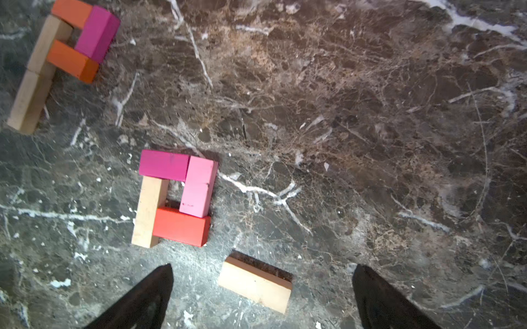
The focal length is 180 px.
1. What move in the gripper's own frame would carry the fingertips to the pink block at pixel (101, 25) in cm? Just the number. Positive means right and down and forward.
[-20.5, -13.6, +22.2]
2. What offset, measured in the gripper's frame, separates the fingertips from the plain tan block at pixel (251, 282) in cm? Just the number. Use signs: + is right and down and forward.
[-1.1, +9.8, +6.1]
3. Question for the scene: gripper goes 21 centimetres ahead in its facing direction — is the red block at pixel (178, 226) still beyond it?
no
4. need to line the fingers up with the red block at pixel (178, 226), which way, left or right?
left
